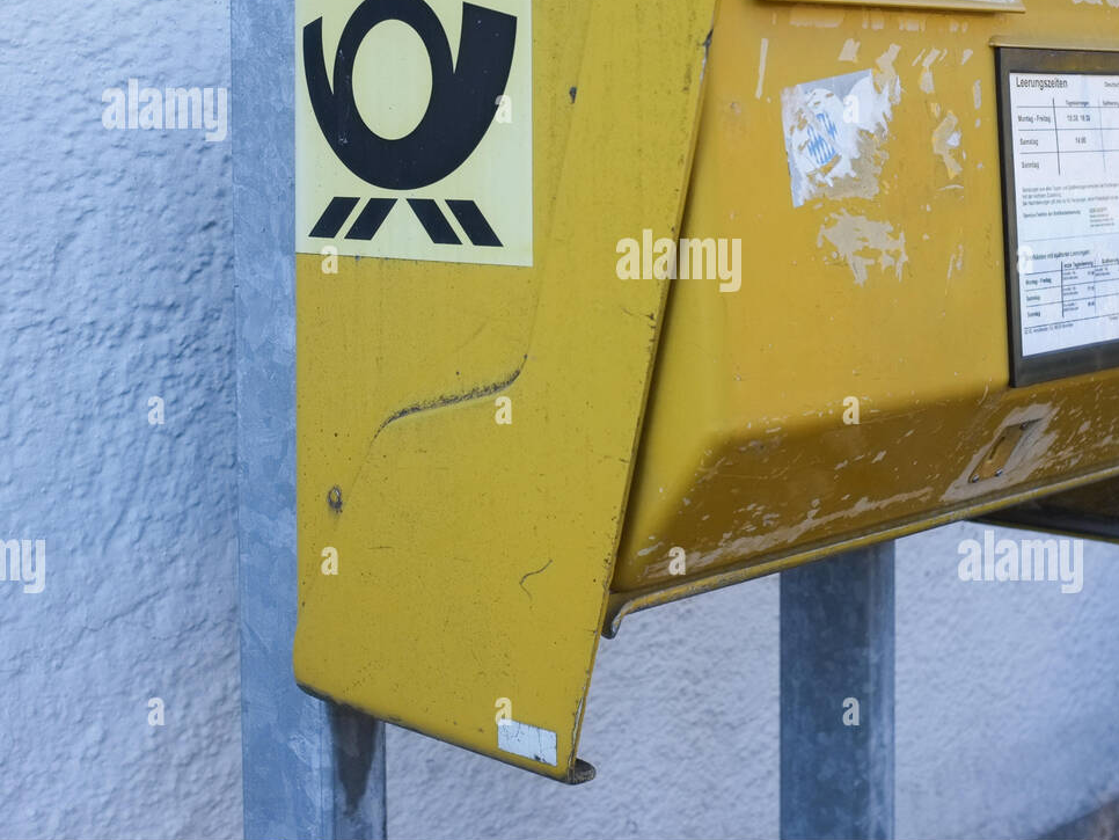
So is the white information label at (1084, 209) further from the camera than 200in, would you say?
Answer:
no
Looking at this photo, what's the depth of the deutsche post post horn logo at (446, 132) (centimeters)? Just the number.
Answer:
216.9
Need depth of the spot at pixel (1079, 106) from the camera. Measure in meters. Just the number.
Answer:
2.335
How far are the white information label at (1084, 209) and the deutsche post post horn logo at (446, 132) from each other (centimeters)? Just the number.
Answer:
65.7
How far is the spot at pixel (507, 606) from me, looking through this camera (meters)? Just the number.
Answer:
2.125
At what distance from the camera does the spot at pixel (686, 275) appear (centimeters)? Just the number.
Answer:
198.8
